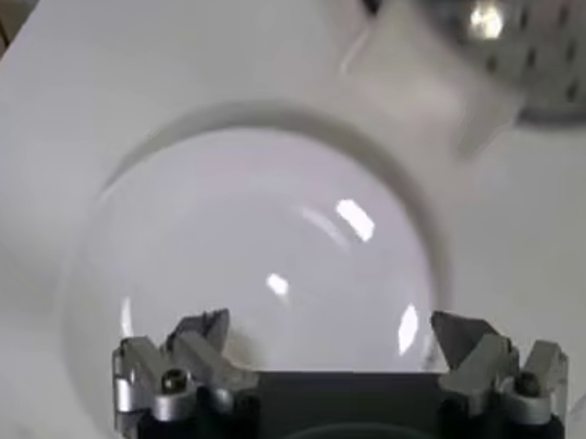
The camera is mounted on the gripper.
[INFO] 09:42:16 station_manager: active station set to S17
Prompt: How much distance separates the camera from the spot at pixel (319, 139) in cm? A rough figure will do. Leave out the unit.
Response: 45

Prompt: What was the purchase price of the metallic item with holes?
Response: The price of that item cannot be determined from the photo.

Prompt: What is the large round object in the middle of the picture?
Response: It is a white plate.

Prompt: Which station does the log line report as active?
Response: Station S17

Prompt: From this vantage point, how far off is the plate seen at (254, 269) in cm? A rough figure will do. Leave out the unit.
Response: 47

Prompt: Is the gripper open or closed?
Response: The gripper is open.

